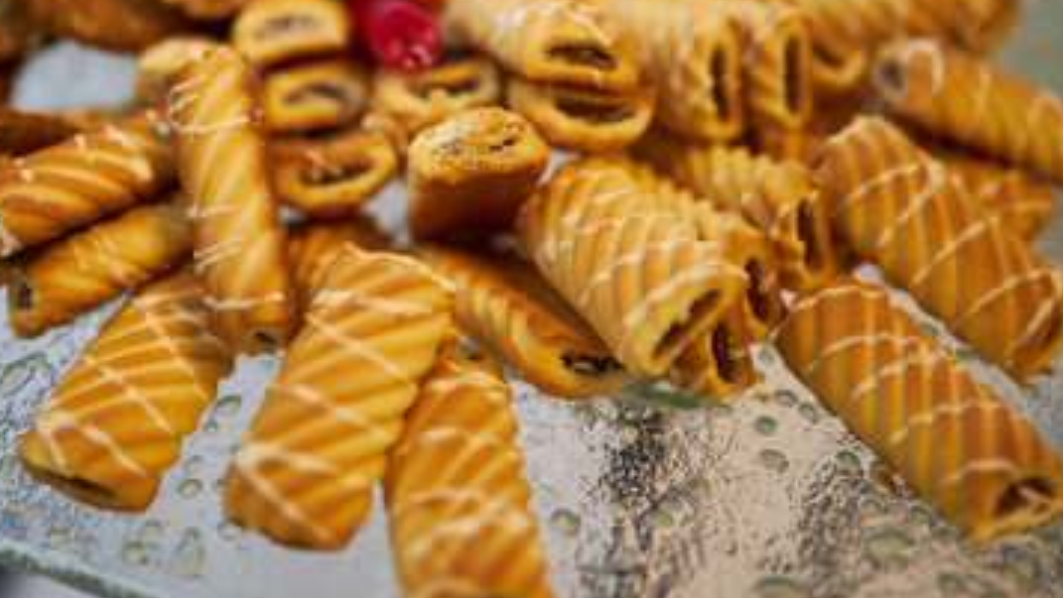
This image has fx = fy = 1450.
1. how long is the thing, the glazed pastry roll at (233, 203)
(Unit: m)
0.064 metres
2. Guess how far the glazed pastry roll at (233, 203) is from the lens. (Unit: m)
0.305 metres
